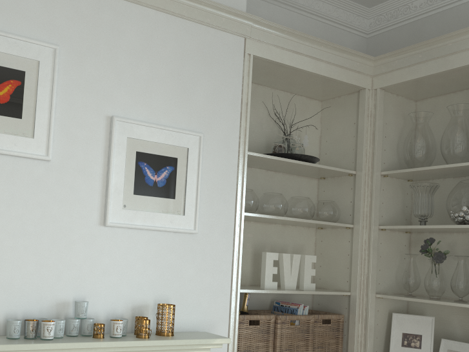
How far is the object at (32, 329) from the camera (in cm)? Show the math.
Edge pixels: (31, 319), (31, 339)
Physical size: about 7.9 cm
Apparent size = 339 - 319 = 20 px
Focal length: about 570 px
Depth = focal length * physical size / apparent size = 570 * 7.9 / 20 = 225.2 cm
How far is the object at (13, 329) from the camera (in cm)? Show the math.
Edge pixels: (14, 319), (14, 339)
Physical size: about 7.6 cm
Apparent size = 339 - 319 = 20 px
Depth = focal length * physical size / apparent size = 570 * 7.6 / 20 = 216.6 cm
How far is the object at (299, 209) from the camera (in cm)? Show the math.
Edge pixels: (287, 208), (315, 208)
Physical size: about 16.5 cm
Apparent size = 315 - 287 = 28 px
Depth = focal length * physical size / apparent size = 570 * 16.5 / 28 = 335.9 cm
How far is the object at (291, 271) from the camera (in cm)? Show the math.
Edge pixels: (260, 271), (315, 271)
Physical size: about 32.0 cm
Apparent size = 315 - 260 = 55 px
Depth = focal length * physical size / apparent size = 570 * 32.0 / 55 = 331.6 cm
